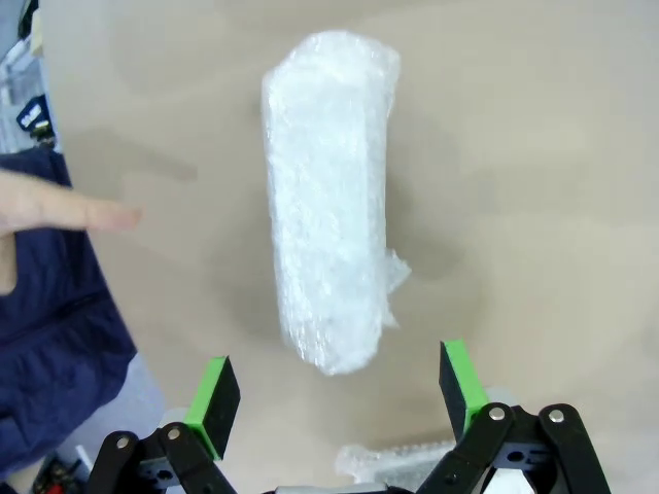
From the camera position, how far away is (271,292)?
11.02 inches

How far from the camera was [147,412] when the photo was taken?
152.4 cm

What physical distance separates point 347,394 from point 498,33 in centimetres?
30.6

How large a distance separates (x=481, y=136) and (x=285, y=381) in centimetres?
24.5

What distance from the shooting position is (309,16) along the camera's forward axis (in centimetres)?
22.2

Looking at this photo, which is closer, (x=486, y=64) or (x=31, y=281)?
(x=486, y=64)

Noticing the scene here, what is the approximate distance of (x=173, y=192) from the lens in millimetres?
265

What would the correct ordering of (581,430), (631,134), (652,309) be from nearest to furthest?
(581,430)
(631,134)
(652,309)

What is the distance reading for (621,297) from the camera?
0.259 metres

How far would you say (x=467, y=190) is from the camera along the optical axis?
0.248 meters

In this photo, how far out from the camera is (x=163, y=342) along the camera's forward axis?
11.90 inches

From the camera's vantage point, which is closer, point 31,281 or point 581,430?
point 581,430

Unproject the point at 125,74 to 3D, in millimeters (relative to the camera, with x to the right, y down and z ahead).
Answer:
(-164, -141, 240)

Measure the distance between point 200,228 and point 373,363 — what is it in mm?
171

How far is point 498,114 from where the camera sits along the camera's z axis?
23.1 cm

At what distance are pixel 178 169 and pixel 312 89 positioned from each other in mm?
143

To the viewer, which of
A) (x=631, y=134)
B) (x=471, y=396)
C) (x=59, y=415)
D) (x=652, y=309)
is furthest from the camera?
(x=59, y=415)

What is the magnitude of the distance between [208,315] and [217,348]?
0.031m

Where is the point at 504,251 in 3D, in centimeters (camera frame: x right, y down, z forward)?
(12.6, -0.1, 25.7)

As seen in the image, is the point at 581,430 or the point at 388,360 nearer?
the point at 581,430

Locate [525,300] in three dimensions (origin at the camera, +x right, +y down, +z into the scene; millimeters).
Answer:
(151, 36, 266)

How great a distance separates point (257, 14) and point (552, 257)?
11.11 inches

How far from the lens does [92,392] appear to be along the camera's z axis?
343mm
